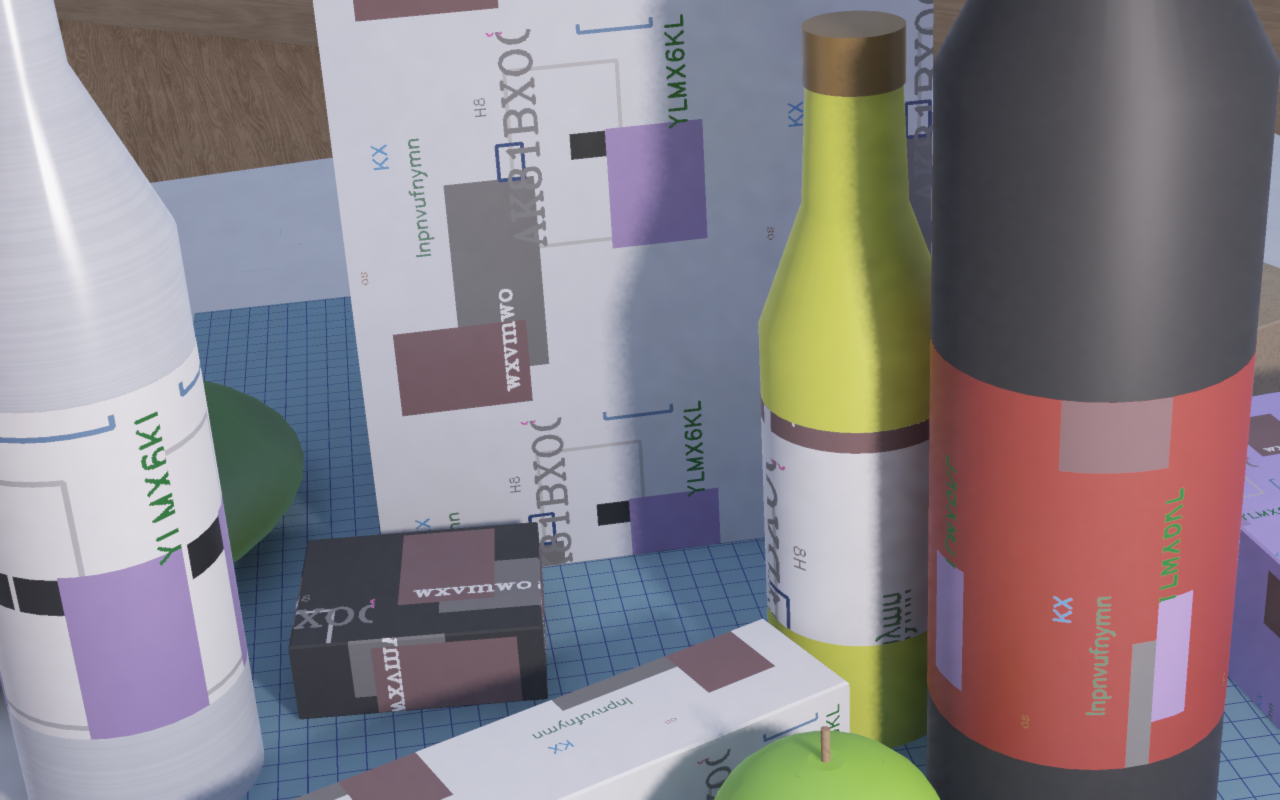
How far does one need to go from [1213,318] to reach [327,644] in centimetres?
31.2

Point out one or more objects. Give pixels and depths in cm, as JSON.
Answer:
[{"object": "box", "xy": [420, 621], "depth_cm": 66.8}]

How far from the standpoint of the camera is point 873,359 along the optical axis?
0.578m

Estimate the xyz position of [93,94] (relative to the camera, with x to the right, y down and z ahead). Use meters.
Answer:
(-1.173, -0.656, 4.230)

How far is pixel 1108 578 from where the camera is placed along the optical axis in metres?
0.529

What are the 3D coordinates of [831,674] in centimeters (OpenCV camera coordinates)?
(5.9, 8.4, 60.7)

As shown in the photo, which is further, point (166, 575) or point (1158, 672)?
point (166, 575)

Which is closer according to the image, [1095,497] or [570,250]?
[1095,497]

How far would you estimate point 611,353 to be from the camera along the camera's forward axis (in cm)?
72.1

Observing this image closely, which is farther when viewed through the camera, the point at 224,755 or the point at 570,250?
the point at 570,250

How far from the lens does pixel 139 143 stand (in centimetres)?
389.5

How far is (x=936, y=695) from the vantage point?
586 mm

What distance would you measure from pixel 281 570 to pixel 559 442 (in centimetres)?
12.4

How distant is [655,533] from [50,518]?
0.853 ft

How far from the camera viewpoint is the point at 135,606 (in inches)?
22.90

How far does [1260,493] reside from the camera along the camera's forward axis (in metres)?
0.658

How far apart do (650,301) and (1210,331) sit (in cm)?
25.4

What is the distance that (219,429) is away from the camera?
845 millimetres
